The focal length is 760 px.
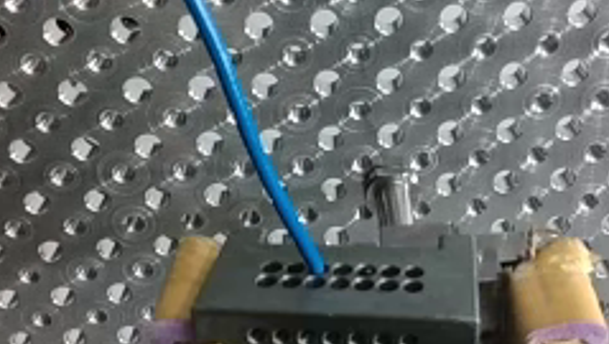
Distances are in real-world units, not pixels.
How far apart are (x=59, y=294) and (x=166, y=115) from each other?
88 mm

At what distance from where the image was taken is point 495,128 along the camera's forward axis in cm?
25.1

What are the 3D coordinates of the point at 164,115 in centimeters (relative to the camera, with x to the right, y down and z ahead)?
(-4.5, -1.8, 25.2)

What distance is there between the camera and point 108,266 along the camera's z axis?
28.2cm

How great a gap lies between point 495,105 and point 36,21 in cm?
14.4

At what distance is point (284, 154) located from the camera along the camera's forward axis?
258 millimetres

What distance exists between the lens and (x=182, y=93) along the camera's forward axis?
0.248m

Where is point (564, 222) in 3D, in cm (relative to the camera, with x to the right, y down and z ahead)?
(9.3, 1.8, 26.9)

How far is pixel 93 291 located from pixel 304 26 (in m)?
0.128

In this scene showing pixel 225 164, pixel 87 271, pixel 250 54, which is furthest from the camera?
pixel 87 271

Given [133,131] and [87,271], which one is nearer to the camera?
[133,131]

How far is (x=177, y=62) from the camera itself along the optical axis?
0.244 metres

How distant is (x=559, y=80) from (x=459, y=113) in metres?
0.034

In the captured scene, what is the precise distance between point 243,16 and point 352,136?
5.3cm

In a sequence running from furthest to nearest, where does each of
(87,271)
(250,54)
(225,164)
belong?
(87,271), (225,164), (250,54)

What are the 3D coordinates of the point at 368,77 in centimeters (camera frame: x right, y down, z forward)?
(2.0, -3.0, 24.3)

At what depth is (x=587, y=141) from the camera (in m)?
0.252

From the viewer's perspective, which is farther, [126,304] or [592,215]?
[126,304]

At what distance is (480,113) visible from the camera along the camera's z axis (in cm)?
24.8

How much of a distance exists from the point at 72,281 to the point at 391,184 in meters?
0.121

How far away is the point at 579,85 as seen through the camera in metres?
0.242

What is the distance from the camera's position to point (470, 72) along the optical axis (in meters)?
0.241
